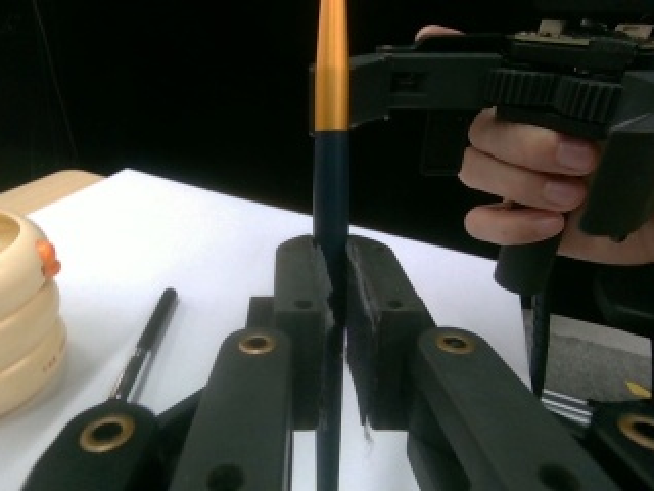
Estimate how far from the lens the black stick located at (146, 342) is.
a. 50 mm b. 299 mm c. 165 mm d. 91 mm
b. 299 mm
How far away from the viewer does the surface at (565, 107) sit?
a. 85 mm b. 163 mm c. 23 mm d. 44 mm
b. 163 mm
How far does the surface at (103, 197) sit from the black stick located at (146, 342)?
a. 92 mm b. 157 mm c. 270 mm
c. 270 mm
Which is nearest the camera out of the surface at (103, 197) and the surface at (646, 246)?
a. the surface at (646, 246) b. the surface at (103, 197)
a. the surface at (646, 246)
